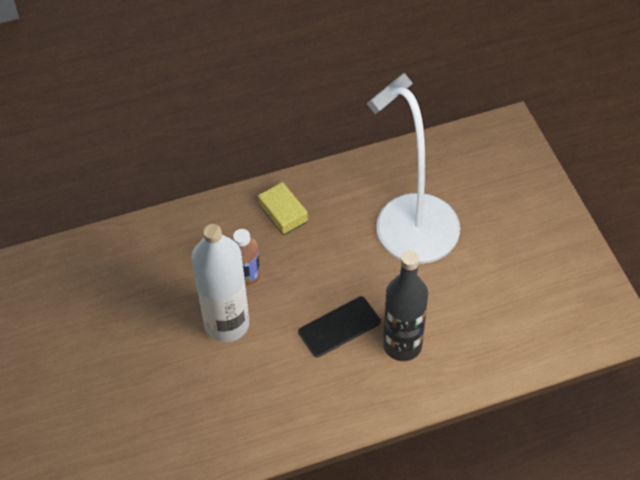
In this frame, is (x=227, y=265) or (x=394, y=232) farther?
(x=394, y=232)

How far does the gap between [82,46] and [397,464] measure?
1.659 metres

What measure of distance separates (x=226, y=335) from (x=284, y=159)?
47.59 inches

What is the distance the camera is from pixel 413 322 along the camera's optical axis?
2.153m

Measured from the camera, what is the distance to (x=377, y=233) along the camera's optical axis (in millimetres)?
2427

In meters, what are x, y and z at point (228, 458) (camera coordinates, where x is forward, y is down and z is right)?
(2.164, 0.395, -0.165)

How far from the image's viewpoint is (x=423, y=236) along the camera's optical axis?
7.907 feet

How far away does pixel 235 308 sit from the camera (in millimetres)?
2213

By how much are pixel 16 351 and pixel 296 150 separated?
4.373ft

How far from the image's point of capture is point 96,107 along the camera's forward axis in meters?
3.533

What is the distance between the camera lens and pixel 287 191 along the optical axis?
2455 mm

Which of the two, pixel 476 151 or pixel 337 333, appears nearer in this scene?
pixel 337 333

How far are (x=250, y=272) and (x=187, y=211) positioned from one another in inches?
9.17

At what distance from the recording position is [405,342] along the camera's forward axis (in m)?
2.209

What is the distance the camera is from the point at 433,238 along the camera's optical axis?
240.7 cm

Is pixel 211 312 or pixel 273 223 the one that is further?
pixel 273 223

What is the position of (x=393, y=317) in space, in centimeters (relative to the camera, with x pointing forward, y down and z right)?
(215.2, 13.9, 13.2)
